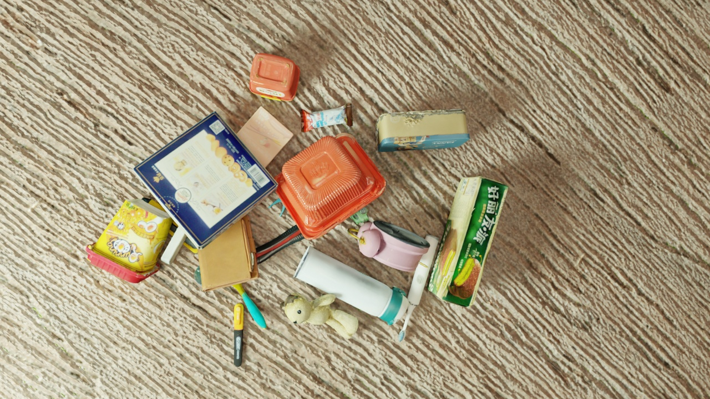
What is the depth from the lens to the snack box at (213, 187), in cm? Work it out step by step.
Opposite edges: (175, 138), (241, 217)
True size parallel to the image plane ≈ 18.6 cm
Apparent size = √((241 - 175)² + (217 - 138)²) = 103 px
Focal length ≈ 510 px
Depth = focal length × true size / apparent size = 510 × 18.6 / 103 = 92.1 cm
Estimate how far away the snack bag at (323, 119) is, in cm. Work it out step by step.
Opposite edges: (301, 120), (352, 114)
True size parallel to the image plane ≈ 9.9 cm
Apparent size = √((352 - 301)² + (120 - 114)²) = 51 px
Depth = focal length × true size / apparent size = 510 × 9.9 / 51 = 99.0 cm
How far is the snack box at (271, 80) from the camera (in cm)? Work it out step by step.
Opposite edges: (250, 71), (298, 81)
True size parallel to the image plane ≈ 9.3 cm
Apparent size = √((298 - 250)² + (81 - 71)²) = 49 px
Depth = focal length × true size / apparent size = 510 × 9.3 / 49 = 96.8 cm
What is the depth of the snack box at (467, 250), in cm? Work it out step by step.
Opposite edges: (485, 177), (447, 301)
True size parallel to the image plane ≈ 25.0 cm
Apparent size = √((485 - 447)² + (301 - 177)²) = 130 px
Depth = focal length × true size / apparent size = 510 × 25.0 / 130 = 98.1 cm
